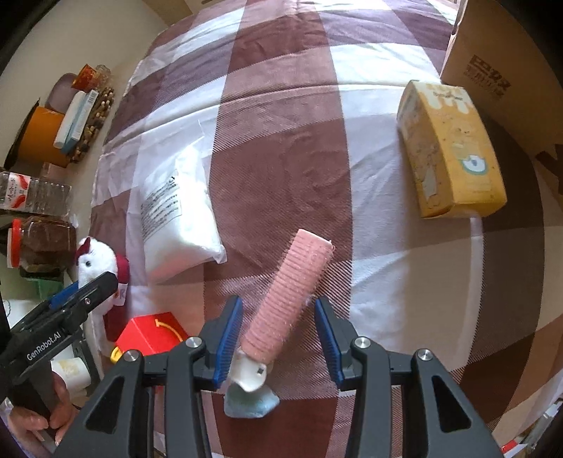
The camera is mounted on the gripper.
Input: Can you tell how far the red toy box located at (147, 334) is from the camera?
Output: The distance between the lens and the red toy box located at (147, 334) is 12.6 centimetres.
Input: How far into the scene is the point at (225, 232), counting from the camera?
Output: Seen from the camera, the point at (225, 232) lies at a depth of 15.6 centimetres.
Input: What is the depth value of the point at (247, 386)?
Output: The camera is separated from the point at (247, 386) by 11.3 centimetres.
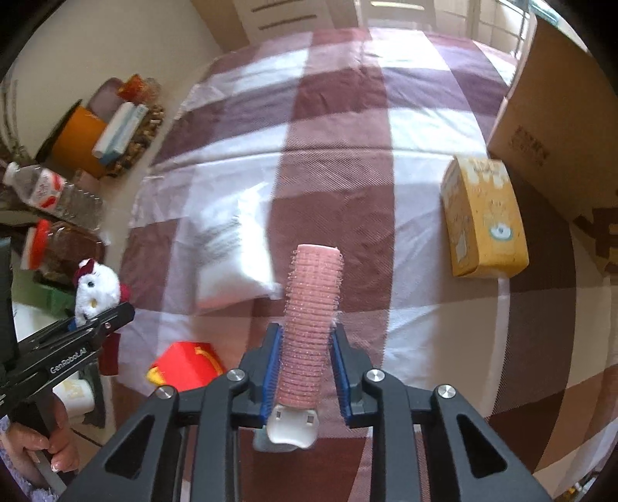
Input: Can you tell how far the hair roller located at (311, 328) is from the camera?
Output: The distance between the lens and the hair roller located at (311, 328) is 11.0 centimetres.
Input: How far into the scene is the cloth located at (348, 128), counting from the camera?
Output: Seen from the camera, the cloth located at (348, 128) lies at a depth of 20.7 centimetres.
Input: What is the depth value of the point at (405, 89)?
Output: The camera is separated from the point at (405, 89) by 20.4 centimetres.
